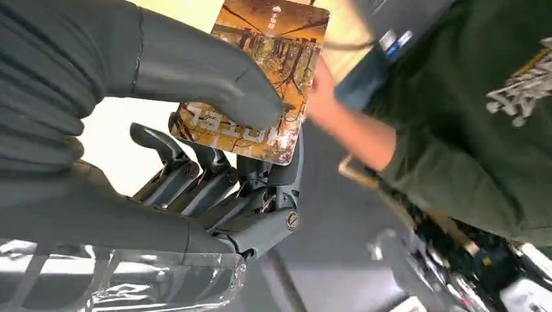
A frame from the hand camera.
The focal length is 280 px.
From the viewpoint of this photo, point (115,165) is thirty-six centimetres away.
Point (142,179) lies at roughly forty centimetres from the camera.
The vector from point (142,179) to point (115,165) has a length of four centimetres.
